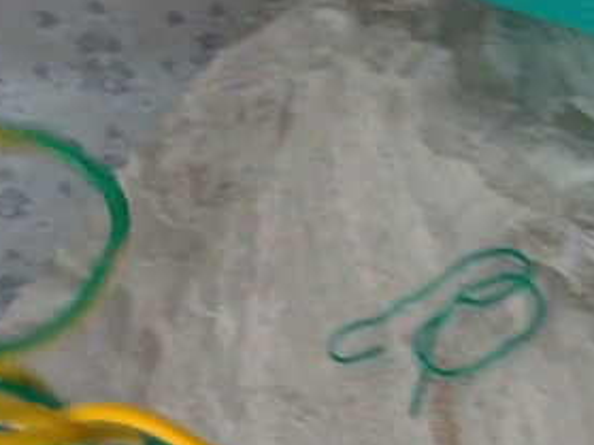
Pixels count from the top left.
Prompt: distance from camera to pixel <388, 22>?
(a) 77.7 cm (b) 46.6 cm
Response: b

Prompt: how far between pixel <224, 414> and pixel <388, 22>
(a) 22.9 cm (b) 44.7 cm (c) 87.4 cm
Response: a

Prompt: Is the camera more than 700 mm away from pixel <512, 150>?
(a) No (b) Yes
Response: a

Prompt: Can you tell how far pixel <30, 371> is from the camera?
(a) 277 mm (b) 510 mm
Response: b

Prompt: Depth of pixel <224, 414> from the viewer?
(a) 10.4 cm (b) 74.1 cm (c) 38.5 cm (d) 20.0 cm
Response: c

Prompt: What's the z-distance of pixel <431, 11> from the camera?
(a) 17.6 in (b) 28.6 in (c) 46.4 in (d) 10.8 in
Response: a

